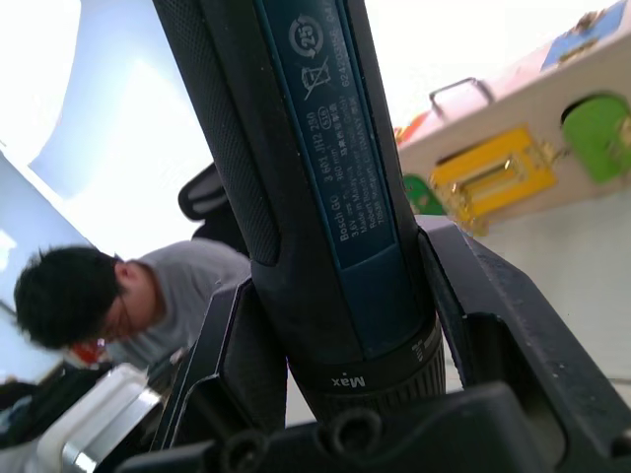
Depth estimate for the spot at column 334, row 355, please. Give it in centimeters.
7.5 centimeters
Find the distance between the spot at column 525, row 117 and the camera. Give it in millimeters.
355 millimeters
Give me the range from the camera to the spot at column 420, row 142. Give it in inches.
17.0 inches
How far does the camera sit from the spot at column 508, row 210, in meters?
0.416 meters
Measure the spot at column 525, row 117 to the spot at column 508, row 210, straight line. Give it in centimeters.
10.3 centimeters
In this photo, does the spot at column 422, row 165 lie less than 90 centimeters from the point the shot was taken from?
Yes
